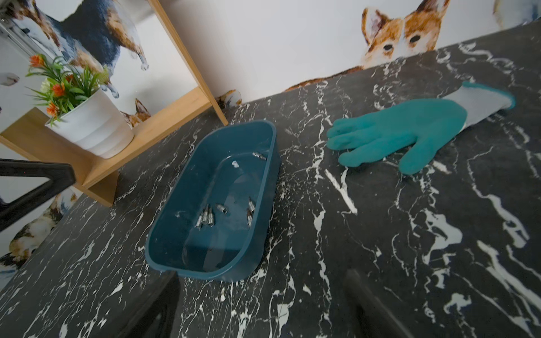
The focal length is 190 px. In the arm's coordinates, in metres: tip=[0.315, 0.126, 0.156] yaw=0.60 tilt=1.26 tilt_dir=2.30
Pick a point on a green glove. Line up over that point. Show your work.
Green glove: at (425, 122)
Where the gripper would land: (317, 324)
Error right in the picture ≈ 0.192 m
Error up in the picture ≈ 0.199 m
Picture right, in the arm's axes = (cos(yaw), sin(yaw)) = (cos(0.60), sin(0.60)) = (0.825, 0.565)
Picture up, in the arm's axes = (-sin(yaw), cos(yaw)) = (-0.565, 0.825)
Move = error right × picture right + error up × picture up = 0.192 × (0.825, 0.565) + 0.199 × (-0.565, 0.825) = (0.046, 0.273) m
New position = tip + move = (0.315, 0.126) + (0.046, 0.273) = (0.361, 0.399) m
Length of the move = √(0.046² + 0.273²) = 0.277 m
Lined up already (within 0.02 m)? 0.277 ≥ 0.02, so no
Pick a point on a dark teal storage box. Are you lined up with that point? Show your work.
Dark teal storage box: at (220, 251)
Where the gripper would land: (317, 324)
Error right in the picture ≈ -0.125 m
Error up in the picture ≈ 0.086 m
Picture right, in the arm's axes = (cos(yaw), sin(yaw)) = (cos(0.60), sin(0.60)) = (0.825, 0.565)
Picture up, in the arm's axes = (-sin(yaw), cos(yaw)) = (-0.565, 0.825)
Move = error right × picture right + error up × picture up = -0.125 × (0.825, 0.565) + 0.086 × (-0.565, 0.825) = (-0.152, 0.000) m
New position = tip + move = (0.315, 0.126) + (-0.152, 0.000) = (0.163, 0.126) m
Length of the move = √((-0.152)² + 0.000²) = 0.152 m
Lined up (within 0.02 m)? 0.152 ≥ 0.02, so no
